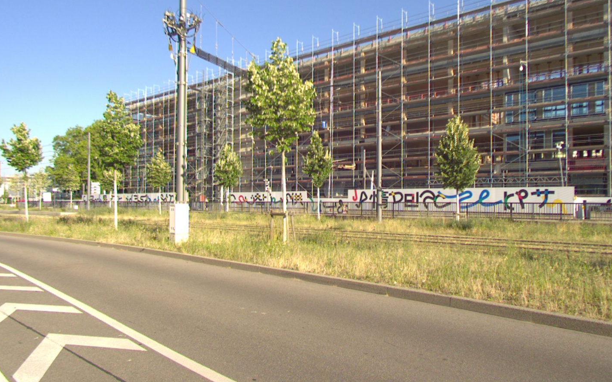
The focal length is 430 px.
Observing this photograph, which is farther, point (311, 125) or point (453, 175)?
point (453, 175)

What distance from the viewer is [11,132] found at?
24775 mm

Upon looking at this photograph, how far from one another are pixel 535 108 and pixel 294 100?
35.2 metres

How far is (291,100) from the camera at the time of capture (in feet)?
40.0

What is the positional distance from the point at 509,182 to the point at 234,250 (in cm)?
3791

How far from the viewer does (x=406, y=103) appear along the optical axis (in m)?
46.9

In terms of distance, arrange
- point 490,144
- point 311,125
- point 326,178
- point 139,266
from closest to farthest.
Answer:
point 139,266 < point 311,125 < point 326,178 < point 490,144

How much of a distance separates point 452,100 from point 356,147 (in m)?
12.0

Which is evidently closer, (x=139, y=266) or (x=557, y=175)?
(x=139, y=266)

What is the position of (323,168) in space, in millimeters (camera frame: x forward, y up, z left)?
(30697, 1597, -1203)

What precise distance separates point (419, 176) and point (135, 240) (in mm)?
38472

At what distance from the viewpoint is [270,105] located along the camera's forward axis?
12958 millimetres

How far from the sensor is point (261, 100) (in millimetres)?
12386

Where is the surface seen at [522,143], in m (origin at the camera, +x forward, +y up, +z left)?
(41.18, 4.32, -20.49)

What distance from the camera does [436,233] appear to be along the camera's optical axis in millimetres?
21903

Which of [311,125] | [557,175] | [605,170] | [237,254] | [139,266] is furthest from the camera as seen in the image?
[557,175]

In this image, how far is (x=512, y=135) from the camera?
140ft

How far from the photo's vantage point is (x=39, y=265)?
996cm

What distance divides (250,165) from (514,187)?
3833 centimetres

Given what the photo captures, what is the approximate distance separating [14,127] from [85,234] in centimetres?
1170

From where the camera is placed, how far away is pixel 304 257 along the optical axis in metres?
9.56

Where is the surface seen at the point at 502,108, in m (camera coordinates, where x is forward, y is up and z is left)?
(41.90, 7.80, -18.91)

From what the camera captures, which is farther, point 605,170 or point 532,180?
point 532,180
